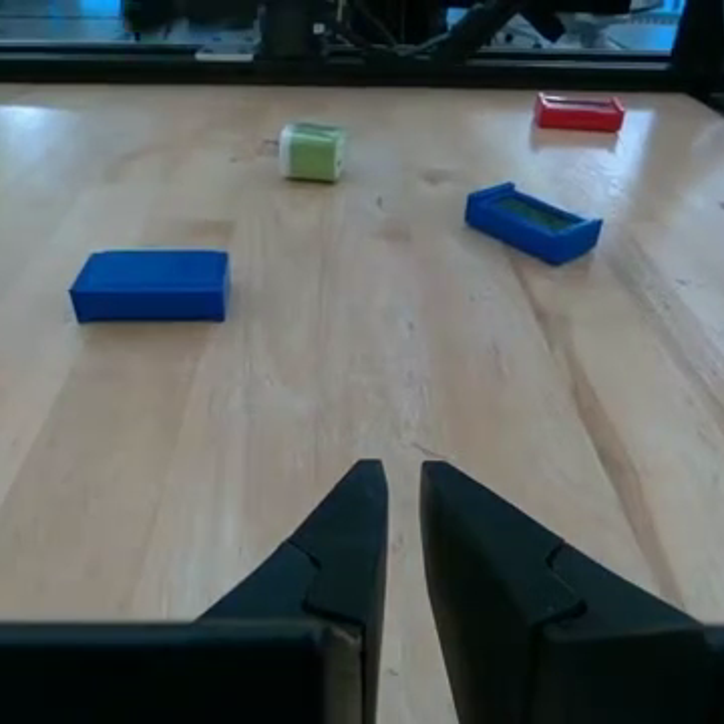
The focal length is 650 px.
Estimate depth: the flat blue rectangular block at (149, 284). 10.4 inches from the camera.
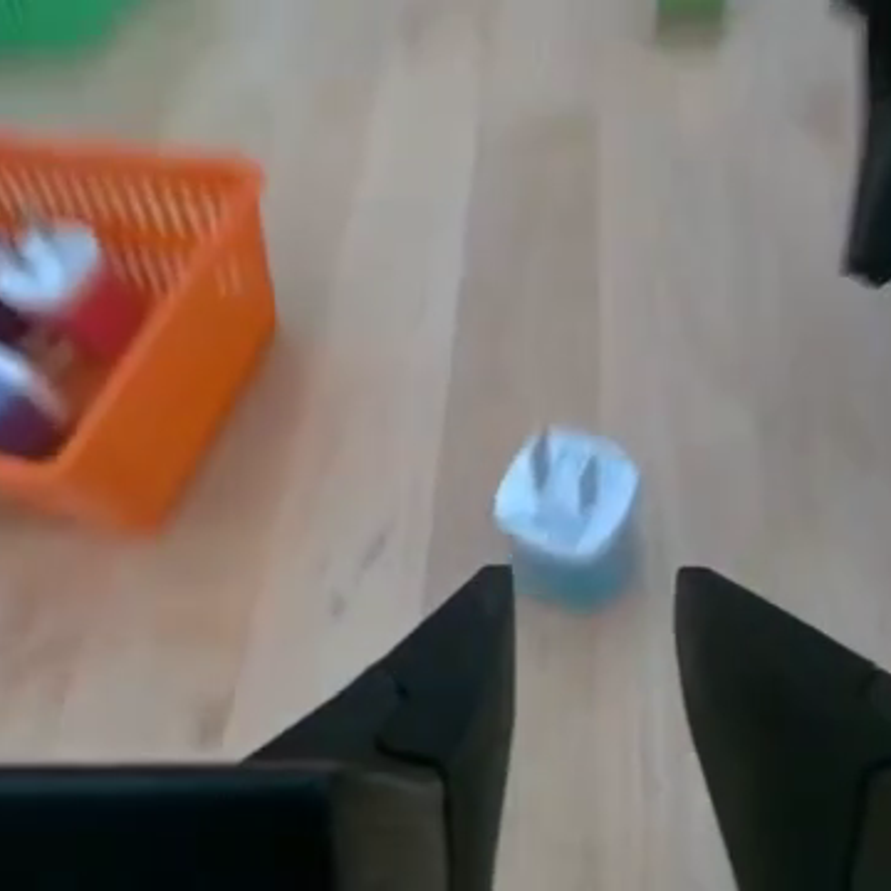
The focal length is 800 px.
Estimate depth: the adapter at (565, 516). 7.2 inches from the camera.
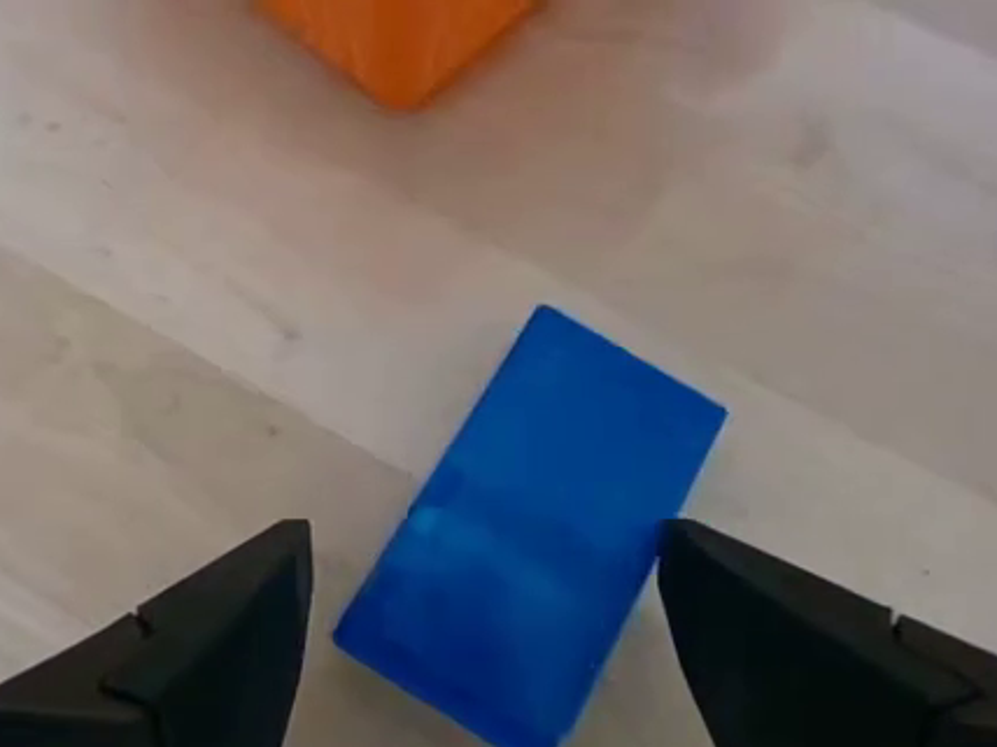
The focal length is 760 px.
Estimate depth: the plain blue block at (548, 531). 4.3 inches from the camera.
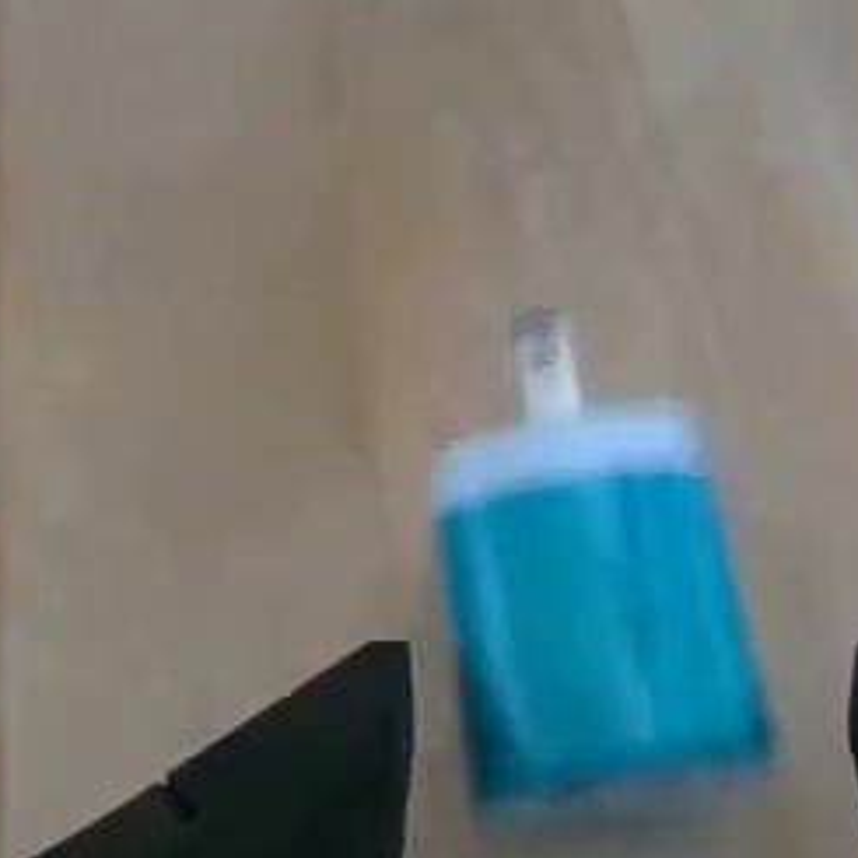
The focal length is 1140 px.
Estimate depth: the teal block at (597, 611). 4.0 inches from the camera.
